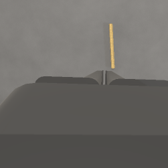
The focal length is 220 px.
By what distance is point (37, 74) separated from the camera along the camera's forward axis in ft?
1.207

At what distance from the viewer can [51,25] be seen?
1.097 ft

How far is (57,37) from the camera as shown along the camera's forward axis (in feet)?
1.114

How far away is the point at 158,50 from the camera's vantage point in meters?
0.315

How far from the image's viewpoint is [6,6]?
33.8 cm

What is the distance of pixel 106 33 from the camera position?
0.322m
